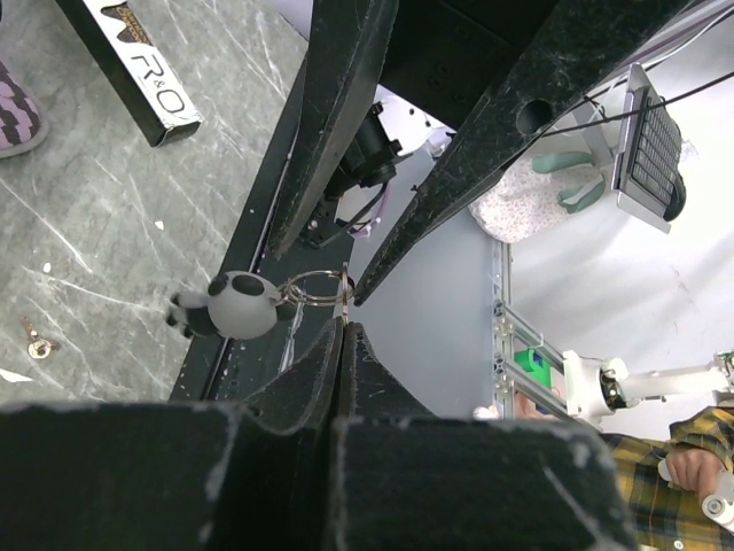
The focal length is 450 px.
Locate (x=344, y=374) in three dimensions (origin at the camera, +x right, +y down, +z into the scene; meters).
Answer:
(-0.005, 0.021, 0.097)

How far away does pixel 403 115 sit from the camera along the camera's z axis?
0.489 meters

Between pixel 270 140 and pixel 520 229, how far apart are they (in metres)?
0.582

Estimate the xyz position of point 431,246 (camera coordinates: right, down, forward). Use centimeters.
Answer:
(11.7, -5.7, 79.4)

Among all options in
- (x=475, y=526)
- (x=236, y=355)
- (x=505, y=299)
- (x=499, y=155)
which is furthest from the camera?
(x=505, y=299)

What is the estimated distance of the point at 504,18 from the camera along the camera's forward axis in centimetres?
11.8

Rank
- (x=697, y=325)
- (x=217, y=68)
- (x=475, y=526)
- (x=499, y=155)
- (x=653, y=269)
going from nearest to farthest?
(x=475, y=526)
(x=499, y=155)
(x=217, y=68)
(x=653, y=269)
(x=697, y=325)

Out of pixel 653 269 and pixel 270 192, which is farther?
pixel 653 269

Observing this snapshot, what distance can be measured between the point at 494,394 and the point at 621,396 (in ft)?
1.012

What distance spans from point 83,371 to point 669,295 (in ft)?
4.937

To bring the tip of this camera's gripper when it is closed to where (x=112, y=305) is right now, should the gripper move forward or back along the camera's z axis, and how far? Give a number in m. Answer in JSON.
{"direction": "forward", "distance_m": 0.239}

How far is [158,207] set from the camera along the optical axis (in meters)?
0.445

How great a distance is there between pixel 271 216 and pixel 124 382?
259mm

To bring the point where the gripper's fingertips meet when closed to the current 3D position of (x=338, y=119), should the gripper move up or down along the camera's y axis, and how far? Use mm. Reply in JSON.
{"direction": "up", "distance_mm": 62}

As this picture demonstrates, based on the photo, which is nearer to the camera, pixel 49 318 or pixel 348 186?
pixel 49 318

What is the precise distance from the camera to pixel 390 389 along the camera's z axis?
8.9cm

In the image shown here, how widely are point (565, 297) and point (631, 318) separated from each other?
24.0 centimetres

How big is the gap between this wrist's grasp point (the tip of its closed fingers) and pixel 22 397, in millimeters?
310

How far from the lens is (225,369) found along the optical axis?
1.465 feet

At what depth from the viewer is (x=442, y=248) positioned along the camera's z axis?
818 mm

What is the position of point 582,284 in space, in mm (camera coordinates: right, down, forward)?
(663, 17, 1368)

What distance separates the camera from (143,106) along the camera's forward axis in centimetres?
43.3

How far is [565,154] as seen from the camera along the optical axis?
2.717 ft

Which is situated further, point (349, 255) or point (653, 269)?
point (653, 269)

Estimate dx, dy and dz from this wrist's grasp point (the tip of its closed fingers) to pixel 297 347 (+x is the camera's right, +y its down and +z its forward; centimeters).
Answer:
(-7.2, 6.1, 36.4)

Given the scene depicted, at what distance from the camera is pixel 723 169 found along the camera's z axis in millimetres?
963

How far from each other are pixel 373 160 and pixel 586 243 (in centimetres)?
93.3
